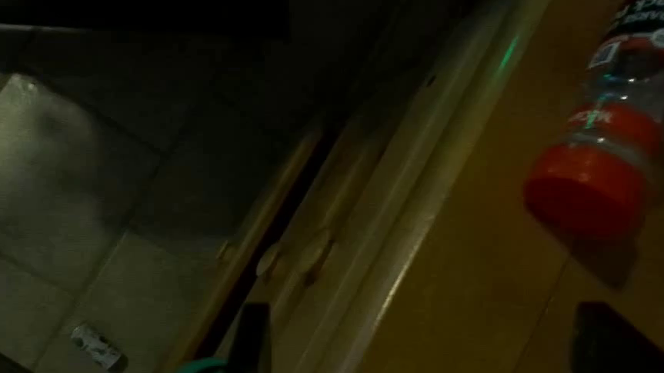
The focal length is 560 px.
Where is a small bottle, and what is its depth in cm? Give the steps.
Pixel: (89, 341)
Edge pixels: (74, 328), (123, 370)
Apparent span = √((123 − 74)² + (370 − 328)²) = 65 px
Actual span ≈ 11.5 cm
Distance from the camera = focal length × actual span ÷ apparent span = 560 × 11.5 ÷ 65 = 99.1 cm
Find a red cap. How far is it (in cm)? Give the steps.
Pixel: (585, 187)
Edge pixels: (533, 170), (642, 213)
Apparent span = √((642 − 533)² + (213 − 170)²) = 117 px
Actual span ≈ 5.2 cm
Distance from the camera = focal length × actual span ÷ apparent span = 560 × 5.2 ÷ 117 = 24.9 cm
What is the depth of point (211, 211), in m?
1.081
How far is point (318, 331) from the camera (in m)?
0.398
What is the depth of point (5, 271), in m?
0.986
